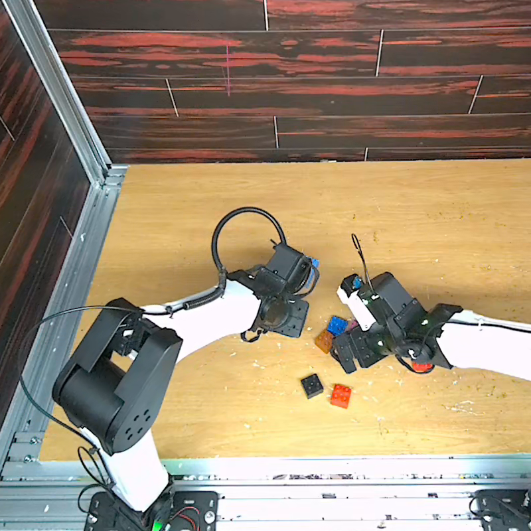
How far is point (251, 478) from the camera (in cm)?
81.9
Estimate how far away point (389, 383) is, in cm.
89.3
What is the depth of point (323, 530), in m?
0.749
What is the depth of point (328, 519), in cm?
76.7
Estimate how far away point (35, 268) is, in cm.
99.5
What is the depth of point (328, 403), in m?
0.865
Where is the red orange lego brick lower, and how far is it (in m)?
(340, 396), 0.857 m
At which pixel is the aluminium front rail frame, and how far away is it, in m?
(279, 512), 0.769 m
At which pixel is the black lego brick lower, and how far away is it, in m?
(310, 384), 0.868 m
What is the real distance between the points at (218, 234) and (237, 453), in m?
0.374
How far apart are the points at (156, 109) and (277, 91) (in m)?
0.283
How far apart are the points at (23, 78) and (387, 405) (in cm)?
93.4
